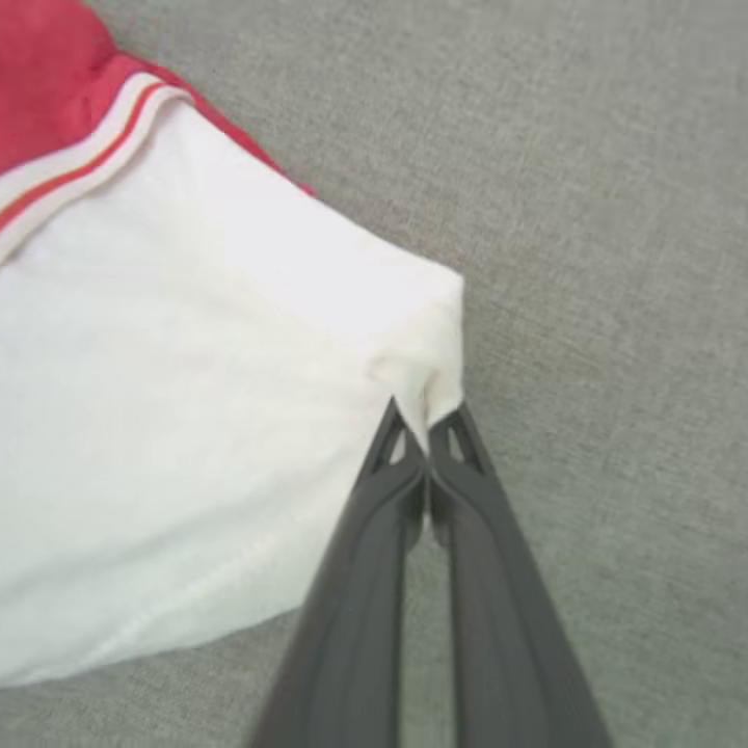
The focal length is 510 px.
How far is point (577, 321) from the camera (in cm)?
14.8
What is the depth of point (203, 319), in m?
0.13
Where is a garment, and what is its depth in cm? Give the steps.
Position in the image: (33, 240)
Edge pixels: (110, 39), (110, 661)
Size in the image = 661 - 39 = 622 px
Real size: about 17.3 cm
Distance = focal length * real size / size in the image = 510 * 17.3 / 622 = 14.2 cm
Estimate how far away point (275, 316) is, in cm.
13.6
